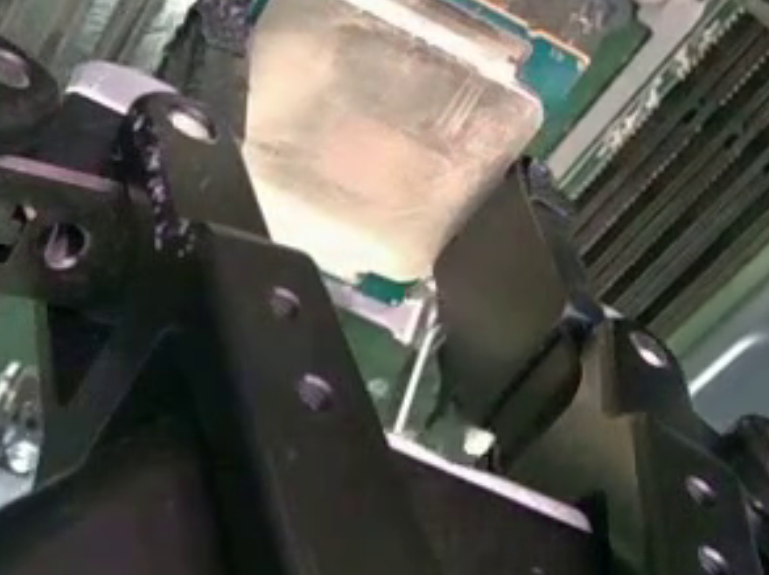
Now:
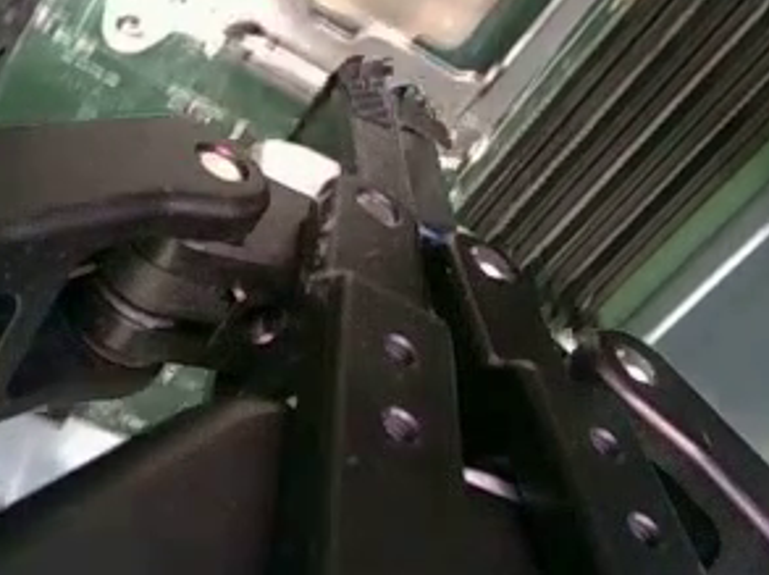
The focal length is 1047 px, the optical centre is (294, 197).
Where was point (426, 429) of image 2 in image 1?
on the gripper
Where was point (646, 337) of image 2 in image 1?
hidden
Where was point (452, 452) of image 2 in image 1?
on the gripper
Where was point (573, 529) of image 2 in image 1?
on the gripper
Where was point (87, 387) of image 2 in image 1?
on the gripper
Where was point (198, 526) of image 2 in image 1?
on the gripper
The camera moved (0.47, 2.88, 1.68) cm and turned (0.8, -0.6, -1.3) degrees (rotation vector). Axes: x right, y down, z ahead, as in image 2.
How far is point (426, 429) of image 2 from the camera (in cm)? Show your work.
In image 1: it moves with the camera, so can't triangulate
Estimated depth ≈ 8.4 cm
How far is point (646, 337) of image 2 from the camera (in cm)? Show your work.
In image 1: hidden, so can't triangulate
Estimated depth ≈ 21.4 cm
